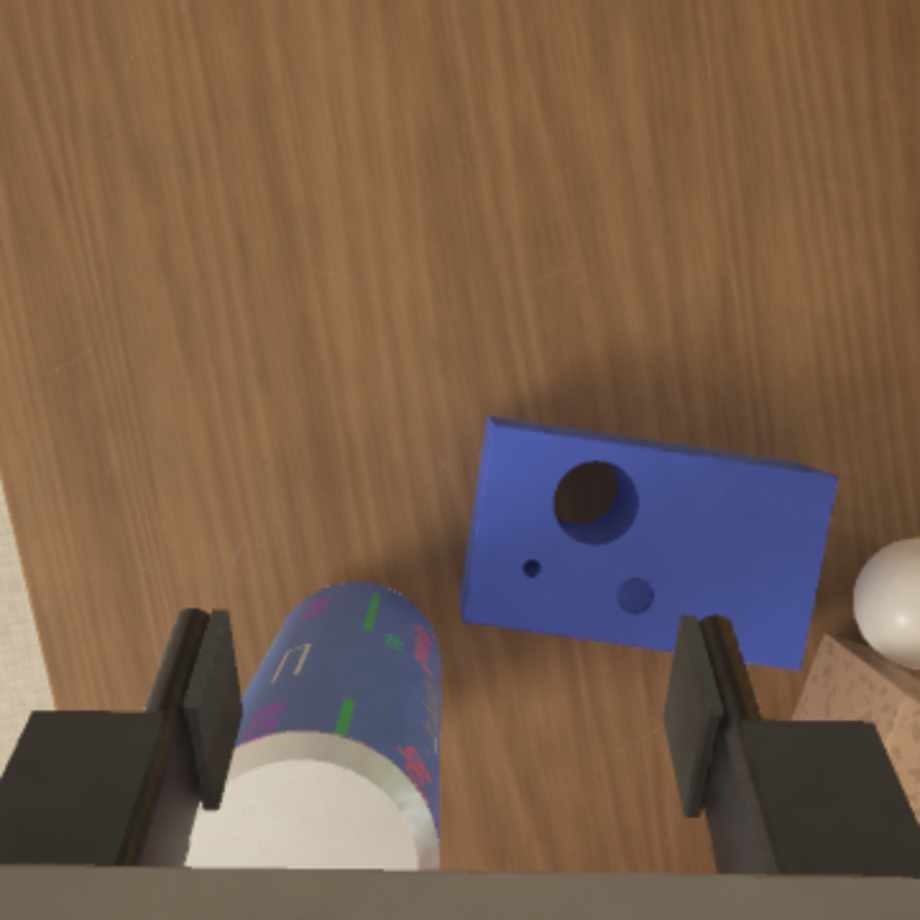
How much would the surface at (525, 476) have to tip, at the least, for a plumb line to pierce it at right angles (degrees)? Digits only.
0
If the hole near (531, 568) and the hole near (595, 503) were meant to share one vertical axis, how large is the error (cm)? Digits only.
2.6
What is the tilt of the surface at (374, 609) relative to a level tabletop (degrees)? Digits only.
90
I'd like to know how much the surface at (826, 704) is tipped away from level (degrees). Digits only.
90
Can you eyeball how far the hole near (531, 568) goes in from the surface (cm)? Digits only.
0.9
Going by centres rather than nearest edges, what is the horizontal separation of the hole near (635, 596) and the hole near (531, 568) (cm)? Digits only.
3.1
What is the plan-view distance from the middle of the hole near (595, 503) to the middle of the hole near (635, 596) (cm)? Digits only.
3.0
